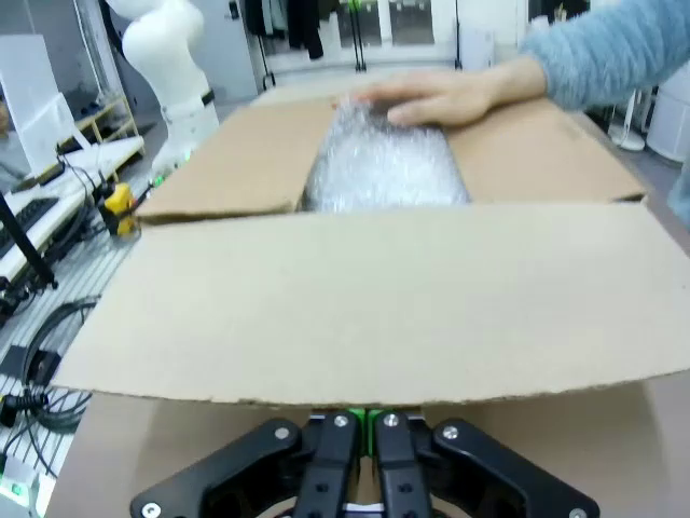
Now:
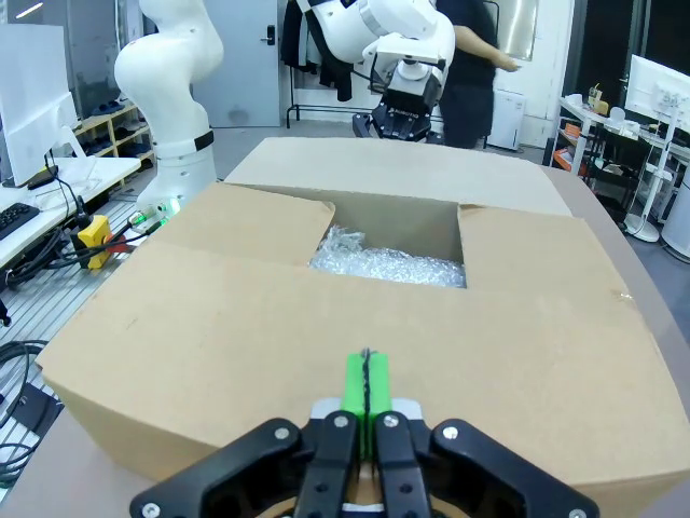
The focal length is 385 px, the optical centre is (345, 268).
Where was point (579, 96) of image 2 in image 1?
[545, 18]
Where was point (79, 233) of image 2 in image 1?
[105, 202]
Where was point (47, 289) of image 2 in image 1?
[82, 261]
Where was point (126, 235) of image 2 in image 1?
[148, 195]
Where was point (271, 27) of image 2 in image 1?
[232, 3]
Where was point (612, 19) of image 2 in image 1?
out of view
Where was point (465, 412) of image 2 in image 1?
[463, 178]
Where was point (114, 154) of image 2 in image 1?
hidden
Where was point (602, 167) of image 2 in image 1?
hidden
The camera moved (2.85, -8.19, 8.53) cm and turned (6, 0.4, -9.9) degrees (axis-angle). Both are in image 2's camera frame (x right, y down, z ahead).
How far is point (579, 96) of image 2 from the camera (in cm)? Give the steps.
In image 1: (545, 18)
Lens distortion: too large to triangulate
Depth by eye ≈ 263.3 cm
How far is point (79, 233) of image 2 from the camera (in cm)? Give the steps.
In image 1: (105, 202)
Lens distortion: too large to triangulate
Depth by eye ≈ 59.3 cm
